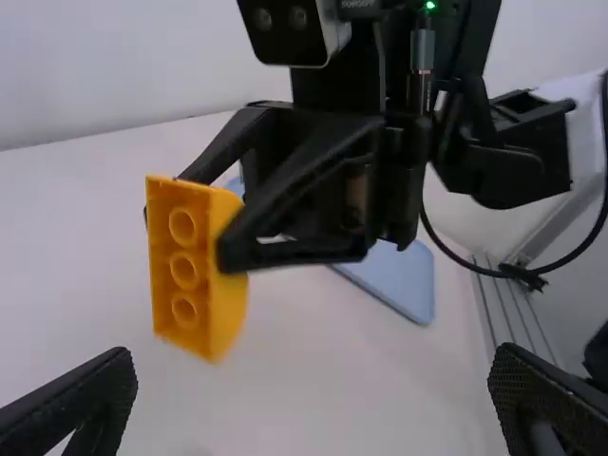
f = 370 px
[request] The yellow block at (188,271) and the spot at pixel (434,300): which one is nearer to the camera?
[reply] the yellow block at (188,271)
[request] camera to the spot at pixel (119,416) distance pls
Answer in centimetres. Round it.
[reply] about 9 centimetres
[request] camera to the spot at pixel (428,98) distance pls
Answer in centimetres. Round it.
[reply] about 20 centimetres
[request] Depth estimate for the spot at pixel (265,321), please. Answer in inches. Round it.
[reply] about 16 inches
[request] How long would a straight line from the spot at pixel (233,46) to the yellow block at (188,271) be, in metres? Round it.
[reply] about 0.75 metres
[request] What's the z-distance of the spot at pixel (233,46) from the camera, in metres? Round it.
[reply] about 0.75 metres
